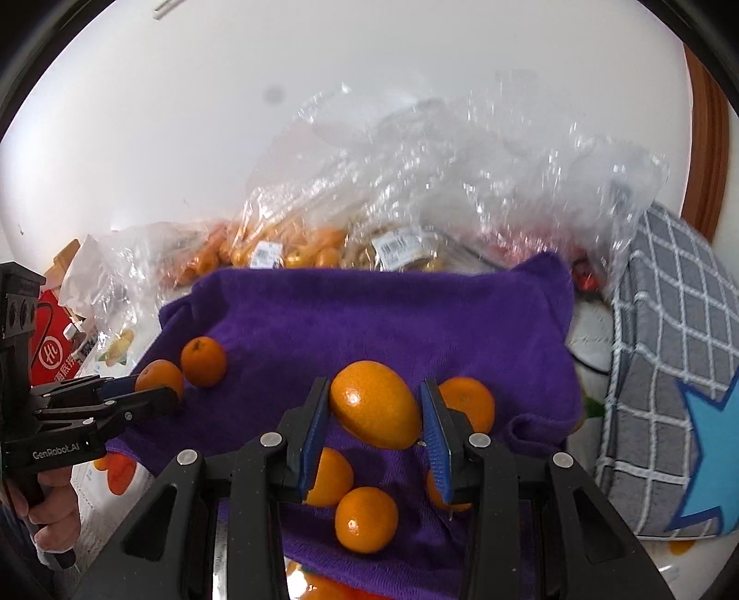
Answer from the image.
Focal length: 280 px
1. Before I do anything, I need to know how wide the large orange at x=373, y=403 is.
About 3.0 centimetres across.
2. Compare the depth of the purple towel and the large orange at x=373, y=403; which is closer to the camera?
The large orange is closest.
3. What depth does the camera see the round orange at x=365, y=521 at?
The depth is 10.5 centimetres.
